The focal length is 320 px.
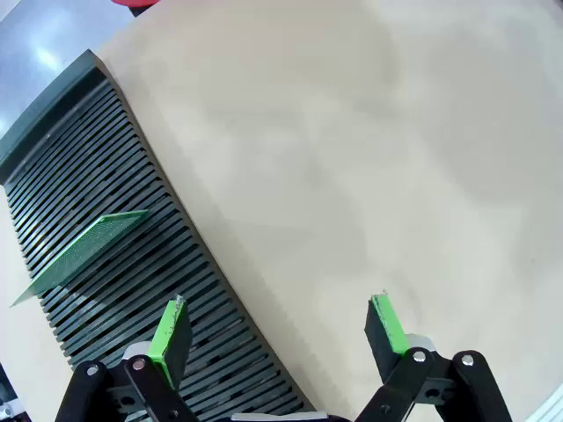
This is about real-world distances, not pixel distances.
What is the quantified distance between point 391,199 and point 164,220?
0.182 meters

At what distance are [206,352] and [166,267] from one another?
7.2 cm

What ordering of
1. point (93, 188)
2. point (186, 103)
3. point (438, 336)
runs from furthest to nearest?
point (186, 103) → point (93, 188) → point (438, 336)

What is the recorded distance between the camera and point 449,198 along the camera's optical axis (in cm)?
24.1

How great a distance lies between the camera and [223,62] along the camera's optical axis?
0.903 feet

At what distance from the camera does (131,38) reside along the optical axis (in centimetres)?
29.3

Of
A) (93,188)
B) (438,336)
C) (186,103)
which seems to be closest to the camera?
(438,336)

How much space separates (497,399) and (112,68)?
1.314ft

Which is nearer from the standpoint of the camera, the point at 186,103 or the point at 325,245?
the point at 325,245

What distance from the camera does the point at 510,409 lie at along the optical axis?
0.677 ft

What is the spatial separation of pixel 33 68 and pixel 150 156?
1.767 meters

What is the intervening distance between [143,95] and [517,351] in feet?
1.422

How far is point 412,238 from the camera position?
0.240m

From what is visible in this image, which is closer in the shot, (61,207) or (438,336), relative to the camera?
(438,336)

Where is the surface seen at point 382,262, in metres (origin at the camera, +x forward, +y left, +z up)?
(0.240, -0.079, -0.037)

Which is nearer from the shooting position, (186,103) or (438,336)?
(438,336)

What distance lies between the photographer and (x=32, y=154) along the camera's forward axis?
26.0 centimetres

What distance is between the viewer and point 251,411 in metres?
0.213

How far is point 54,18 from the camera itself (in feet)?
4.210

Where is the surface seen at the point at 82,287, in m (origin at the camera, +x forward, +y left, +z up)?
(0.238, 0.175, -0.063)

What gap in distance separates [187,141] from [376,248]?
184mm

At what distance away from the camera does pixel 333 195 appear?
0.250m

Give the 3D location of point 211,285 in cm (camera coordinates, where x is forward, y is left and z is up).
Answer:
(23.1, 5.2, -5.2)
